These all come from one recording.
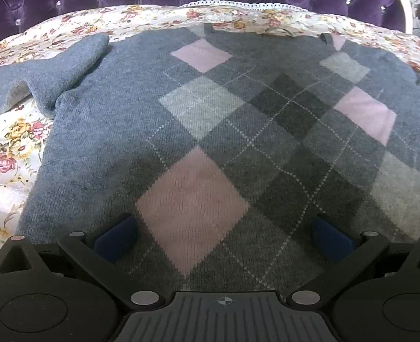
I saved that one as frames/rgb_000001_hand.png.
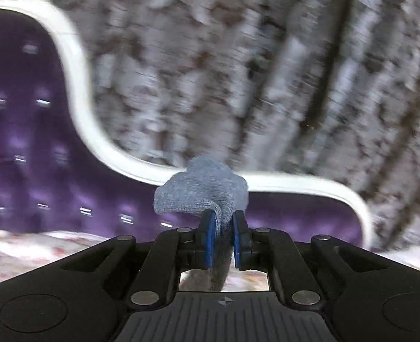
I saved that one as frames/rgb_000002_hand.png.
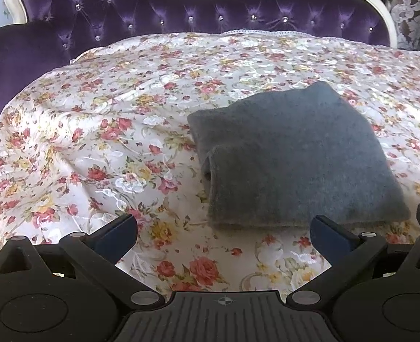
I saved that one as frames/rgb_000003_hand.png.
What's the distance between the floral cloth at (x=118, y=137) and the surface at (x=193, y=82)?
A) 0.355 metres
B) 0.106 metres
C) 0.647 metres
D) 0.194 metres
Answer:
D)
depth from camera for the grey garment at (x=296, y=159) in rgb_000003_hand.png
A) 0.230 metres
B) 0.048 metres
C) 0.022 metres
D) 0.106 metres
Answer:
A)
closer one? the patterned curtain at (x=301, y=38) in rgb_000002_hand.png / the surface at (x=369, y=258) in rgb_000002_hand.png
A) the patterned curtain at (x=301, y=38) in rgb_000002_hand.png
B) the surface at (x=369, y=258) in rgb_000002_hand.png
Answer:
B)
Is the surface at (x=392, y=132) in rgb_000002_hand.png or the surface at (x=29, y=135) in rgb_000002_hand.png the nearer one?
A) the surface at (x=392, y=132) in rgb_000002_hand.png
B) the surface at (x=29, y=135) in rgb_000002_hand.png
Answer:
B)
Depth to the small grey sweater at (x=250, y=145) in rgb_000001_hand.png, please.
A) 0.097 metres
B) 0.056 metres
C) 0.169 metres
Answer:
C)
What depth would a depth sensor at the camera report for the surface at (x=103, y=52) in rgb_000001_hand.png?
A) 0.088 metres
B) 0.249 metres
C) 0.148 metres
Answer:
B)
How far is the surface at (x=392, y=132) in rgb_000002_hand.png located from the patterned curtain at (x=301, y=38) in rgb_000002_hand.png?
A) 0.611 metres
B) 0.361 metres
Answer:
B)
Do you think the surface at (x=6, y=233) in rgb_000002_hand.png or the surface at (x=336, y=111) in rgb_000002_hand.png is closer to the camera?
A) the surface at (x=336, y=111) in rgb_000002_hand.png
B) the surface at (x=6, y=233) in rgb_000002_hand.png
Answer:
B)
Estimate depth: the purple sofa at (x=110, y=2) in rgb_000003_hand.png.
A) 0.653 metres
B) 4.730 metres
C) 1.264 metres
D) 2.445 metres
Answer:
A)
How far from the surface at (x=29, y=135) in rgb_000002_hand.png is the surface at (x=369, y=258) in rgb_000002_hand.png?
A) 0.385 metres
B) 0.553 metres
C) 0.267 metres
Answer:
B)
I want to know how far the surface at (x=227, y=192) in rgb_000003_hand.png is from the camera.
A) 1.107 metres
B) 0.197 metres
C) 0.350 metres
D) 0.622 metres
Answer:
B)
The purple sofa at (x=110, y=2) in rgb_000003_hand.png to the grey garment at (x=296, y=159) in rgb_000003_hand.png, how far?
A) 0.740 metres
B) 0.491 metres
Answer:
A)
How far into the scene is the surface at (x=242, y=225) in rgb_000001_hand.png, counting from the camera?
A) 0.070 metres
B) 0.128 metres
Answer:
B)
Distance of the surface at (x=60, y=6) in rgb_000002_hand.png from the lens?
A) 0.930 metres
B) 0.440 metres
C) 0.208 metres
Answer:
B)
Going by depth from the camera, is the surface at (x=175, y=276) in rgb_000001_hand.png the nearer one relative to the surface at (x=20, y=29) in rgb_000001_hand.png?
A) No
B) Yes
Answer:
B)
